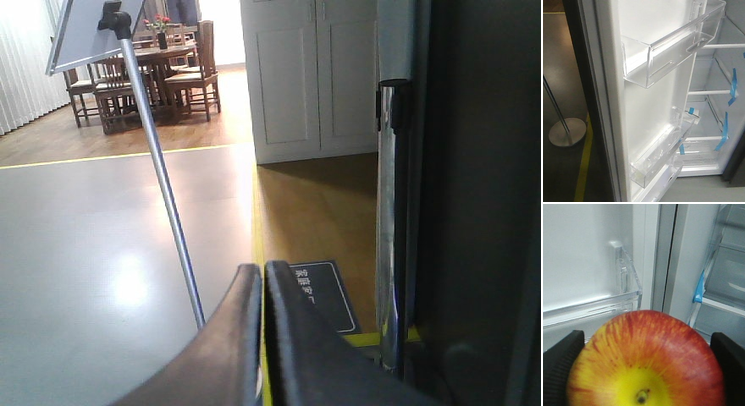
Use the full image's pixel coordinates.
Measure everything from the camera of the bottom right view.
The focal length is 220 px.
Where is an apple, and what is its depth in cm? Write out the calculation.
Position in the image: (647, 364)
Edges: (577, 358), (715, 358)
Span in the image = 715 - 577 = 138 px
Real span ≈ 5.9 cm
Distance from the camera = focal length × real span / span in the image = 220 × 5.9 / 138 = 9.4 cm
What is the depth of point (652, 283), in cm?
33.7
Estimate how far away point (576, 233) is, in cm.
24.4
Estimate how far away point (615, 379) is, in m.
0.085
